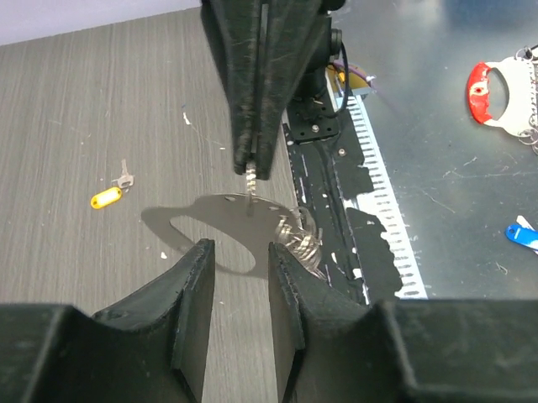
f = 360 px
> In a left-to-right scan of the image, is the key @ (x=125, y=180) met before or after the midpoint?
Before
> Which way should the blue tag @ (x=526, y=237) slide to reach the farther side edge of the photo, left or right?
Left
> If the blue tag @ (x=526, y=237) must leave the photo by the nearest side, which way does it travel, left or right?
Right
